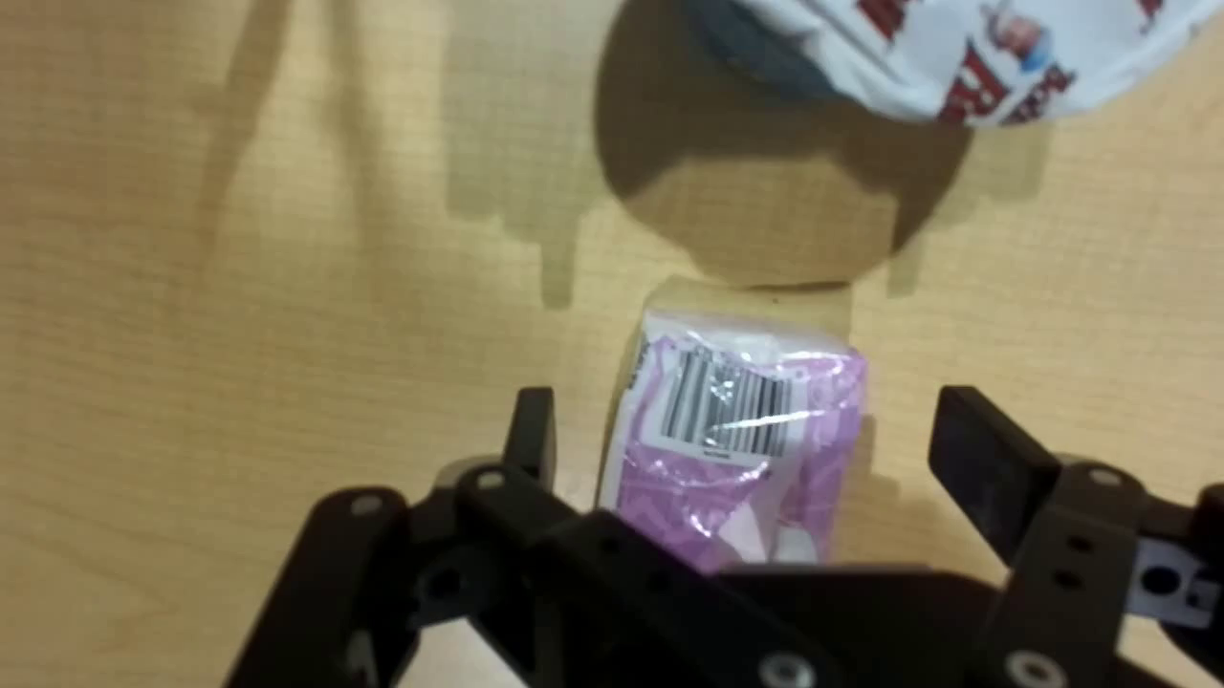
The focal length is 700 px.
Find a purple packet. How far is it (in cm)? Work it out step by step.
Position in the image: (735, 458)
Edge pixels: (617, 412), (844, 473)
Size in the image = sqrt((844 - 617)^2 + (473 - 412)^2) = 235 px
True size ≈ 6.1 cm
Distance = focal length * true size / size in the image = 700 * 6.1 / 235 = 18.2 cm
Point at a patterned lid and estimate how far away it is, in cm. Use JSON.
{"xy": [1003, 66], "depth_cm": 10.1}
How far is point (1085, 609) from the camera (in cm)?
8.0
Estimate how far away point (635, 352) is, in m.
0.197
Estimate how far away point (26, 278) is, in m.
0.185
